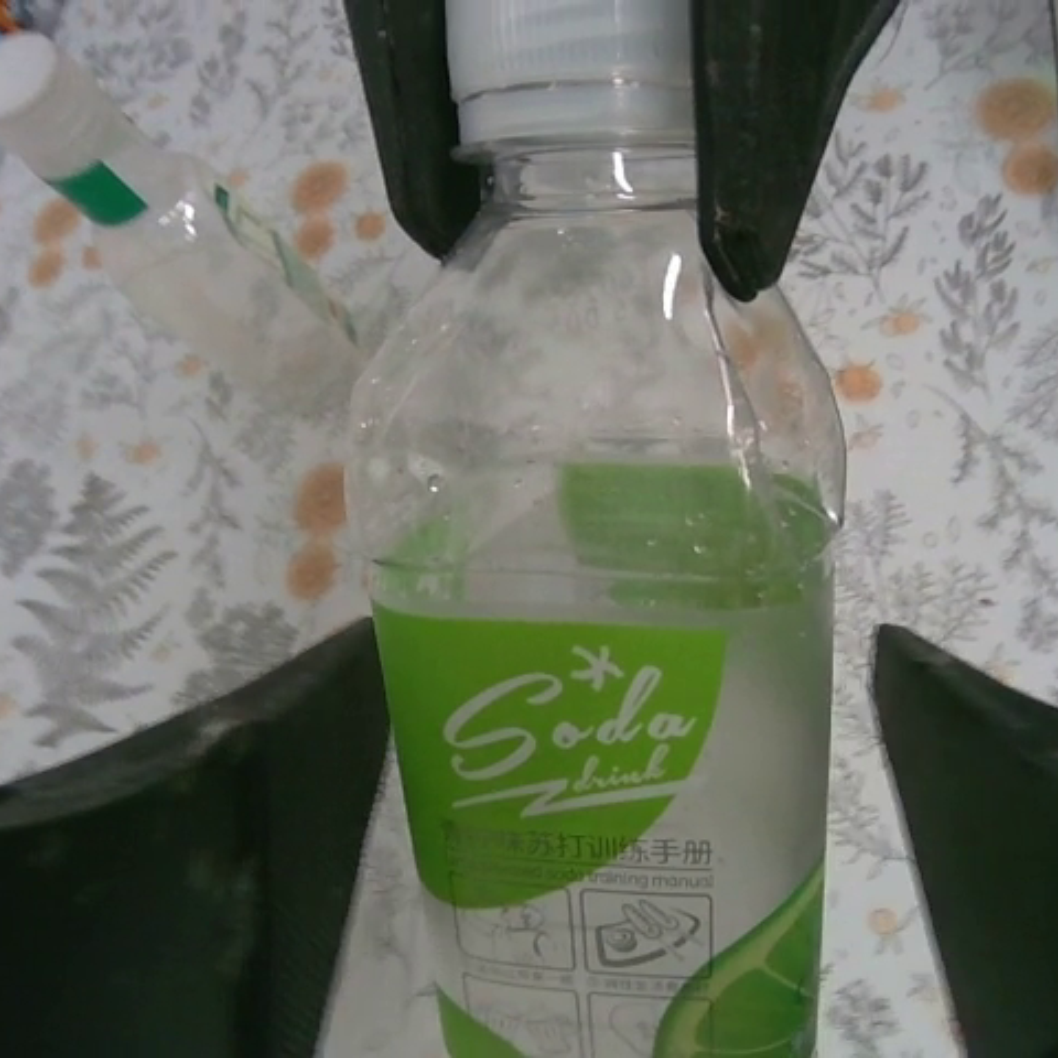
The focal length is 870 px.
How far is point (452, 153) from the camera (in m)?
0.099
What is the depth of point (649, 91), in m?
0.089
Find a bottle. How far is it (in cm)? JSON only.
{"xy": [195, 258], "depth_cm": 36.7}
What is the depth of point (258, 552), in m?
0.455
